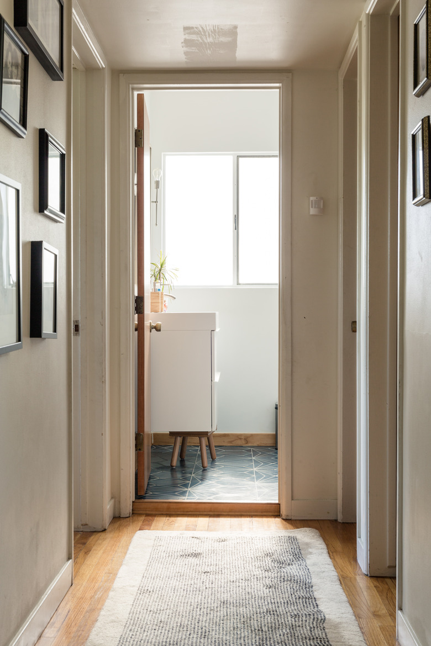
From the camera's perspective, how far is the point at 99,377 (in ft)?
8.33

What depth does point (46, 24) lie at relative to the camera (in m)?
1.64

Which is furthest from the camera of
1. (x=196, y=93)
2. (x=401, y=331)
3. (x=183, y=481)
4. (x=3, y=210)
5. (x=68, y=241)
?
(x=196, y=93)

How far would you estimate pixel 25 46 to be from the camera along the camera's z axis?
1530 millimetres

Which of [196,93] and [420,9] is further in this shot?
[196,93]

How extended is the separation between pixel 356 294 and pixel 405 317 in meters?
1.03

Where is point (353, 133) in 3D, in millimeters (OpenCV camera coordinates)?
(658, -899, 2604)

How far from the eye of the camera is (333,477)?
2701 millimetres

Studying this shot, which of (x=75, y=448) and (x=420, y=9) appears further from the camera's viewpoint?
(x=75, y=448)

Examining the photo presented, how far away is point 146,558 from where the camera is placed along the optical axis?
221 cm

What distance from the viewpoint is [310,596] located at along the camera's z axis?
190 centimetres

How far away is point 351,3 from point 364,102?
0.36m

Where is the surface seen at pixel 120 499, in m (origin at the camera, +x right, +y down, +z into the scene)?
(-0.47, 0.88, 2.71)

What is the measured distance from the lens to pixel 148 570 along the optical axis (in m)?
2.11

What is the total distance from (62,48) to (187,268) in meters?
2.53

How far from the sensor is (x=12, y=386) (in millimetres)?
1452

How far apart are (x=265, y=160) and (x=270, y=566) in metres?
3.07

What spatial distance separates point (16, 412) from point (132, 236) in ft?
4.75

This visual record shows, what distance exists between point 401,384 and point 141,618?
1108 mm

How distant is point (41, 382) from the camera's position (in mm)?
1689

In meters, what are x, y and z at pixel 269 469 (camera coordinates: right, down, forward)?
(0.35, 0.94, 3.52)

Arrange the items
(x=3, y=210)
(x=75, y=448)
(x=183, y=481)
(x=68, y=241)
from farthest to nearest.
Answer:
1. (x=183, y=481)
2. (x=75, y=448)
3. (x=68, y=241)
4. (x=3, y=210)

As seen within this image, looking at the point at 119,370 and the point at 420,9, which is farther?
the point at 119,370
